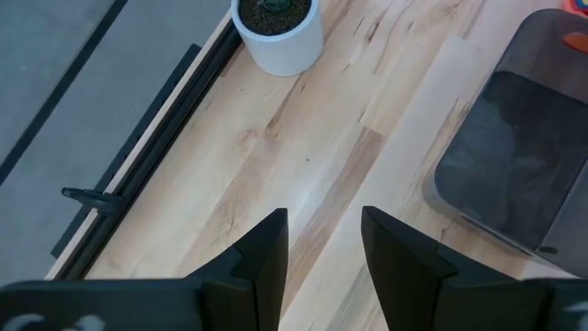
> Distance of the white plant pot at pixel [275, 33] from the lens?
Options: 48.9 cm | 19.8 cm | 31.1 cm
31.1 cm
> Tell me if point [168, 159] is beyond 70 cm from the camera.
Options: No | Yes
No
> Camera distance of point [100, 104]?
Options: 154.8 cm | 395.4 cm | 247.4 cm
154.8 cm
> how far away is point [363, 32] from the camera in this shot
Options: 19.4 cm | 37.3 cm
37.3 cm
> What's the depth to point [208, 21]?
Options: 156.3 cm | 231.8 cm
156.3 cm
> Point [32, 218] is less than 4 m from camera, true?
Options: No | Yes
Yes
